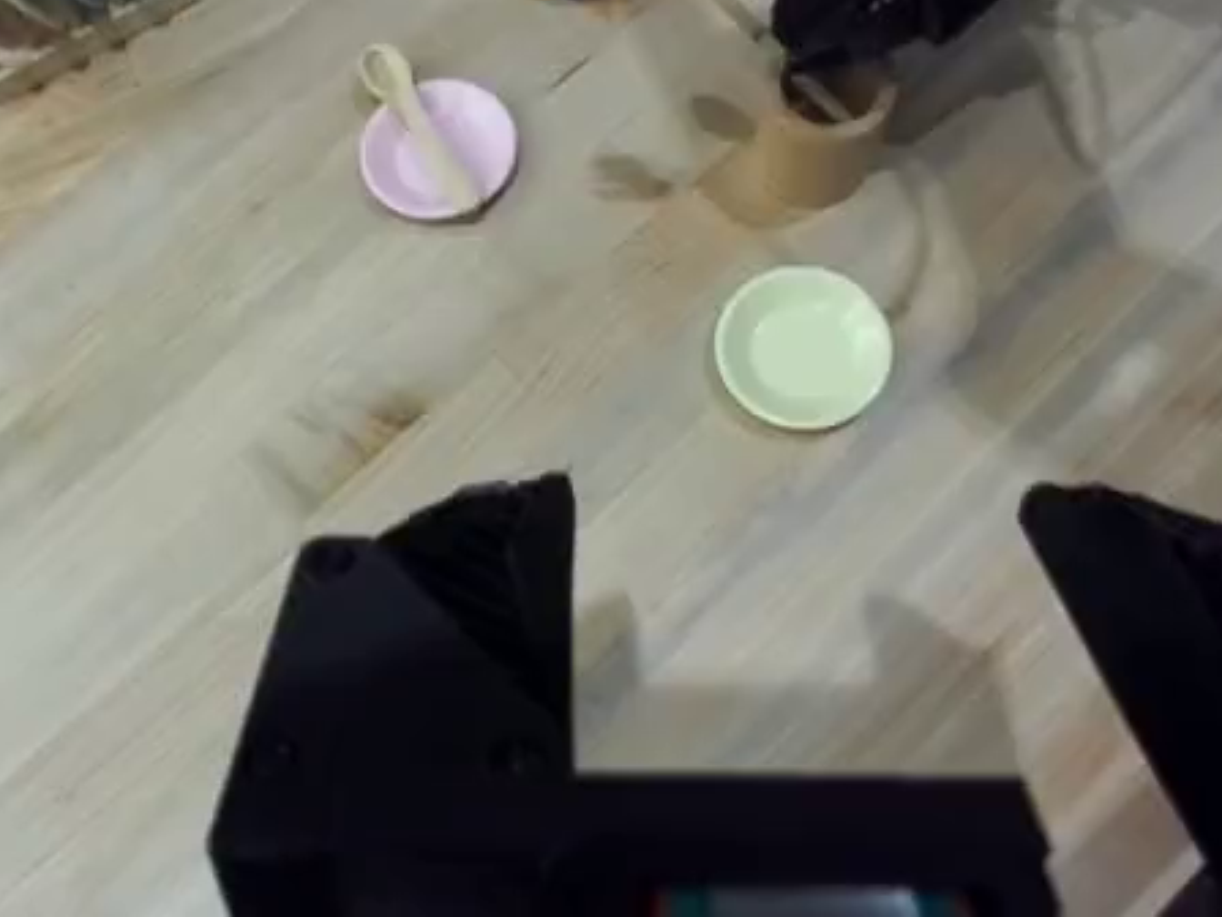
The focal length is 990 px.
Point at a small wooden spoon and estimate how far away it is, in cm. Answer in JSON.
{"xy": [385, 72], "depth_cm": 51.1}
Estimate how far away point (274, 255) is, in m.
0.498
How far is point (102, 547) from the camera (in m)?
0.460
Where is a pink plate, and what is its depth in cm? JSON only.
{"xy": [470, 115], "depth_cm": 50.4}
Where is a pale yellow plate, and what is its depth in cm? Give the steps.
Pixel: (806, 334)
Edge pixels: (741, 286), (863, 408)
Apparent size = sqrt((863 - 741)**2 + (408 - 286)**2) = 173 px
Actual size ~ 7.9 cm
Depth = focal length * actual size / apparent size = 990 * 7.9 / 173 = 45.2 cm
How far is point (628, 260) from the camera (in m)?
0.483
